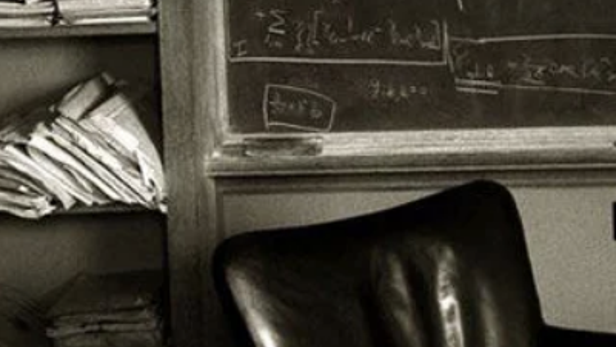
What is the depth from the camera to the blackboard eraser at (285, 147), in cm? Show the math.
Edge pixels: (237, 146), (323, 145)
Real size across the view ≈ 17.2 cm
Size in the image = √((323 − 237)² + (146 − 145)²) = 86 px
Focal length ≈ 1970 px
Distance from the camera = focal length × real size / size in the image = 1970 × 17.2 / 86 = 394.0 cm
